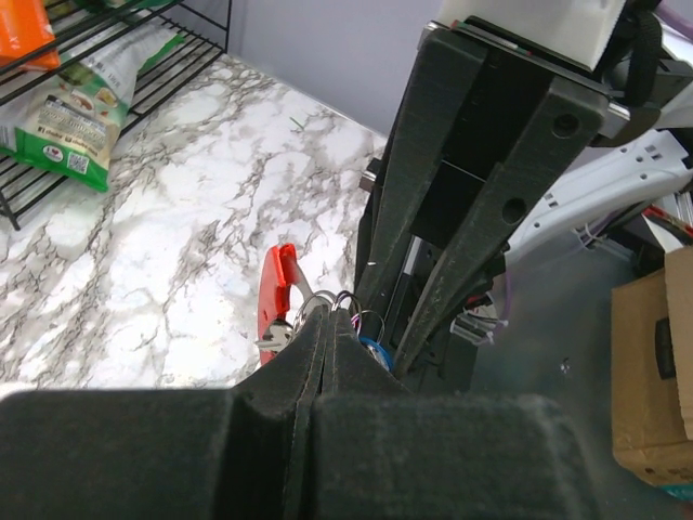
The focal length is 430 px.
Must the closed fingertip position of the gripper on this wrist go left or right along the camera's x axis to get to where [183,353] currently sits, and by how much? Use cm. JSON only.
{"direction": "left", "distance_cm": 16.5}

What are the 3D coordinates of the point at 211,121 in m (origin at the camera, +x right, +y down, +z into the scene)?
(-0.198, -0.206, 0.607)

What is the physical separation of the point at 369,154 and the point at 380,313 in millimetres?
274

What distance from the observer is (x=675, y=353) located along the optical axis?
0.487 meters

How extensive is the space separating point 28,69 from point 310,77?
17.42 inches

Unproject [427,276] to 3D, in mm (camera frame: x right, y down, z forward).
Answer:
(107, 16, 583)

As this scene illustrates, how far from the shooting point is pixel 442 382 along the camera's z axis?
0.513 m

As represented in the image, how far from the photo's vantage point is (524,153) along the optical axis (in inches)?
5.76

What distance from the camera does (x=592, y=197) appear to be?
1.387 ft

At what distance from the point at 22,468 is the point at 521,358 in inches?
24.01

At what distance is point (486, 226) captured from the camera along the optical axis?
6.20 inches

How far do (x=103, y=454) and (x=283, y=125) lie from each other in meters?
0.666

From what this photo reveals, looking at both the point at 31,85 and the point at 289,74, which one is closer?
the point at 31,85

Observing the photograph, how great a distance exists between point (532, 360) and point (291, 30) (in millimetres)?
620

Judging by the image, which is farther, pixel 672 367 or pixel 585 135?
pixel 672 367

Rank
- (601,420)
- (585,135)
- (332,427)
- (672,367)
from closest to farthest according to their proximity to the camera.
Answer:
1. (332,427)
2. (585,135)
3. (672,367)
4. (601,420)

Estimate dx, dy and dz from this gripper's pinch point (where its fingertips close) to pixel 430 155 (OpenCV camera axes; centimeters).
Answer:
(3.6, -5.9, 0.8)

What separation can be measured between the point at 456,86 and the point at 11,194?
20.17 inches

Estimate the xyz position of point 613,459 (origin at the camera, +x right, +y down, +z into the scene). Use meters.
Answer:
(0.337, 0.248, 0.535)

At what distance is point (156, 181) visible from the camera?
52.7 cm

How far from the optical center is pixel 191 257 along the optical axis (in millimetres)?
492

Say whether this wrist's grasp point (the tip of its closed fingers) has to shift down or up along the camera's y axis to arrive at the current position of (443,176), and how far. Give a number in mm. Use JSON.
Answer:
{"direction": "up", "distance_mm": 58}

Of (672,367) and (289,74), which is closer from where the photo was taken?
(672,367)

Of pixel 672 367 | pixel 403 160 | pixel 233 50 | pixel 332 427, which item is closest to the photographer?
pixel 332 427

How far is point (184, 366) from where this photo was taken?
430mm

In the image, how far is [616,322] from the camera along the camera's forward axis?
24.99 inches

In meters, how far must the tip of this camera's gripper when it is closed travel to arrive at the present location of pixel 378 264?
0.031
